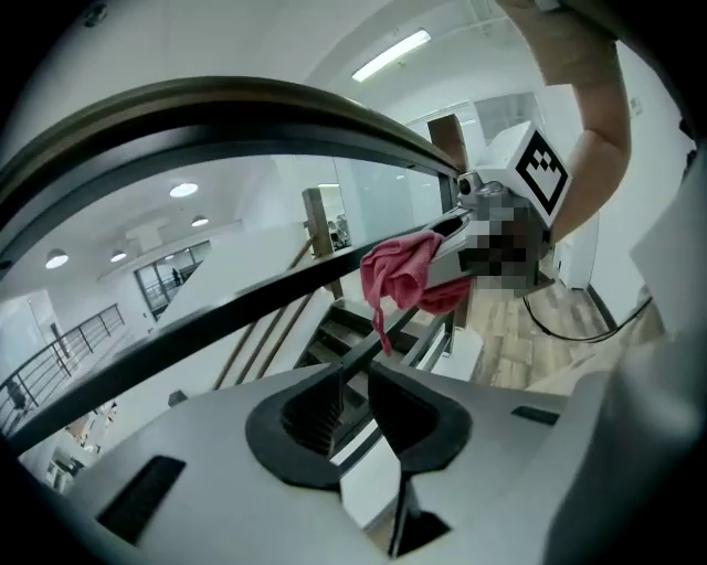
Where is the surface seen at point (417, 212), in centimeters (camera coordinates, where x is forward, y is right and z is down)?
(288.7, 110.9, -128.0)

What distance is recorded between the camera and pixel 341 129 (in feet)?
0.548

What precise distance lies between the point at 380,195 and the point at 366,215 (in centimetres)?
60.1

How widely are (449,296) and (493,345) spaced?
120.2 centimetres

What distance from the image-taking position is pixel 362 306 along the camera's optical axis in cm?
168.7

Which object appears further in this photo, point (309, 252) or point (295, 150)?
point (309, 252)

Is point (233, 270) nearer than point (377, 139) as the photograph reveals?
No

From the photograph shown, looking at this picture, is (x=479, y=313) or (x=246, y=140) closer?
(x=246, y=140)

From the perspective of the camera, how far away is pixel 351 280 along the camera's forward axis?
7.968ft

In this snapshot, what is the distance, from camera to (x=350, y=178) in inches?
130.03

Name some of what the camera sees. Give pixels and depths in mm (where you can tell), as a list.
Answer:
- cloth [397,274]: 152 mm
- handrail [220,120]

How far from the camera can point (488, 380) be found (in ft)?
2.355

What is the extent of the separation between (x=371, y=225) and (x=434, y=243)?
3.806m

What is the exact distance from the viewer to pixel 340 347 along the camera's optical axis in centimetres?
160.6

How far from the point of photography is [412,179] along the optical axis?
8.815ft

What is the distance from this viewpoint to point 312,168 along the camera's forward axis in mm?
2830

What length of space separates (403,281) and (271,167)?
342.0 cm

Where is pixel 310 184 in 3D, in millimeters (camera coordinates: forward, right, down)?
(2949, -911, -1891)
